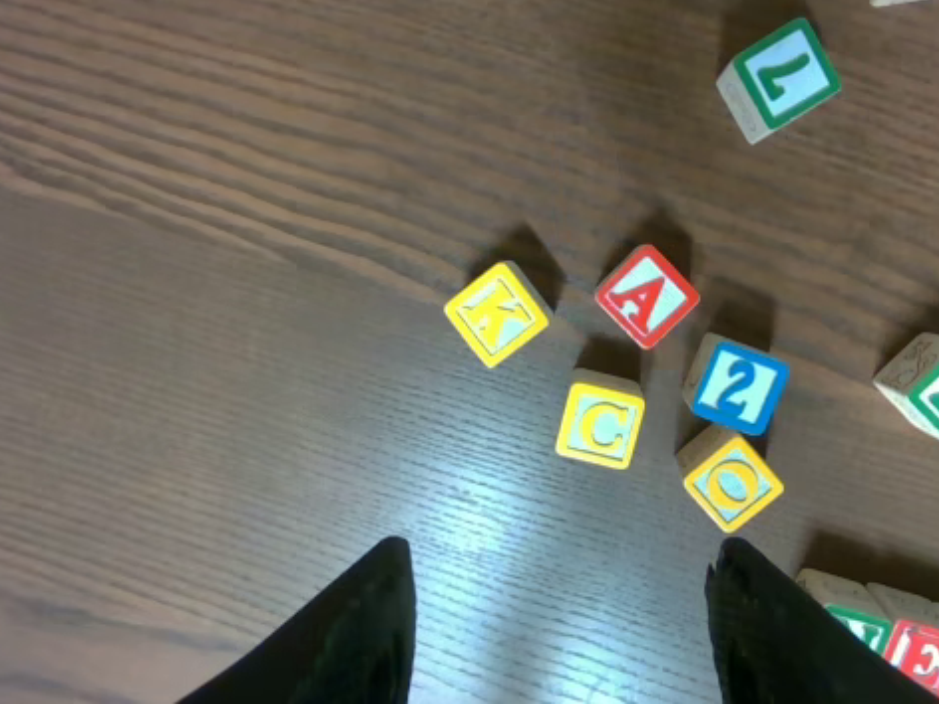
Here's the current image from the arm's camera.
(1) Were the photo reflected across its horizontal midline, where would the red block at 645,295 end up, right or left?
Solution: right
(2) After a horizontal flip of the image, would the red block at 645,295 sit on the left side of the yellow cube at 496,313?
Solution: yes
